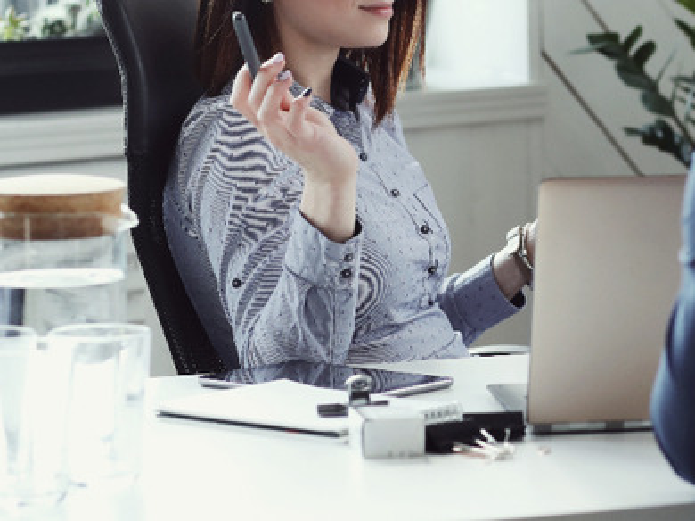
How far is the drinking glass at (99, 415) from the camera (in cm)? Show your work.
Opposite edges: (96, 323), (96, 487)
True size ≈ 13.5 cm
Apparent size = 487 - 323 = 164 px
Focal length ≈ 3490 px
Depth = focal length · true size / apparent size = 3490 · 13.5 / 164 = 287.3 cm
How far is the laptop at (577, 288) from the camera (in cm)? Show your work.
Opposite edges: (614, 177), (564, 433)
True size ≈ 22.6 cm
Apparent size = √((614 - 564)² + (433 - 177)²) = 261 px
Depth = focal length · true size / apparent size = 3490 · 22.6 / 261 = 302.2 cm
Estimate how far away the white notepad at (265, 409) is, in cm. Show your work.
Opposite edges: (160, 405), (349, 428)
True size ≈ 17.0 cm
Apparent size = √((349 - 160)² + (428 - 405)²) = 190 px
Depth = focal length · true size / apparent size = 3490 · 17.0 / 190 = 312.3 cm
